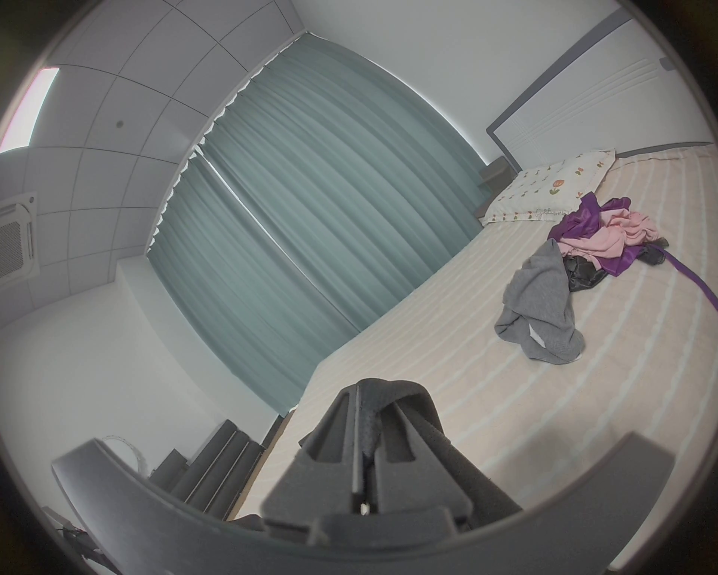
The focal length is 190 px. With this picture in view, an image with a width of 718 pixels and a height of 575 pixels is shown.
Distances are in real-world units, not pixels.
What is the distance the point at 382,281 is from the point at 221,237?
5.179 ft

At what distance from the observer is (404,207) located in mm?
1387

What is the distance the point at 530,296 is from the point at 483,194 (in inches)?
55.72

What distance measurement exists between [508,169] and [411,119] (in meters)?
0.822

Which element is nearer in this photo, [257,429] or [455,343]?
[455,343]

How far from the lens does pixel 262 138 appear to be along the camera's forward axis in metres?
1.335

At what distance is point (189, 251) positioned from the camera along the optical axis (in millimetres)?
1696

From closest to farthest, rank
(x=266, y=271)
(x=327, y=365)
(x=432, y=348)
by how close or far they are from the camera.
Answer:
(x=432, y=348), (x=327, y=365), (x=266, y=271)

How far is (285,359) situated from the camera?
187.0 cm

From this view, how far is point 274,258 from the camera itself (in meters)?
1.600

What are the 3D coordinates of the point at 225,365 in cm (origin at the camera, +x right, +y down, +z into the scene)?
(-163.9, 95.1, 200.1)

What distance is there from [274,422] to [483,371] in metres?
2.579

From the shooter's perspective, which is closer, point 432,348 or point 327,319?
point 432,348

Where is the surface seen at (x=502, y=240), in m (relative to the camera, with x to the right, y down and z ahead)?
(0.655, -0.216, 0.744)

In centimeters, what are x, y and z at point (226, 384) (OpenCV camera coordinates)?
(-155.3, 113.3, 186.4)

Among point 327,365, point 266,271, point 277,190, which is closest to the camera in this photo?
point 327,365

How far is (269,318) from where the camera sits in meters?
1.763

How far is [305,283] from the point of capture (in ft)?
5.338

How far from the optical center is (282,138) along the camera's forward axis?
4.350 feet

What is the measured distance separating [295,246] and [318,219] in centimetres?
29.4

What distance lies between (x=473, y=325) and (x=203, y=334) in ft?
8.763

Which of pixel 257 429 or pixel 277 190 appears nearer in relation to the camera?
pixel 277 190

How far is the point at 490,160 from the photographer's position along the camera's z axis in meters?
1.107
